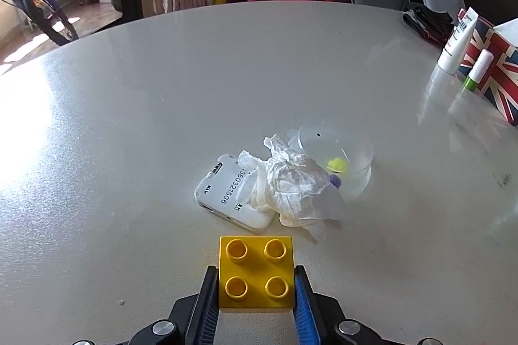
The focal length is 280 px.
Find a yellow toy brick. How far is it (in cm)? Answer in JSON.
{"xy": [256, 265], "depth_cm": 11.3}
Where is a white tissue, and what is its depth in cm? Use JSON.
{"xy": [288, 184], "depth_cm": 13.6}
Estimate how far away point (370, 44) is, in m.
0.295
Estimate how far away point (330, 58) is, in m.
0.262
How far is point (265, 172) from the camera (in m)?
0.142
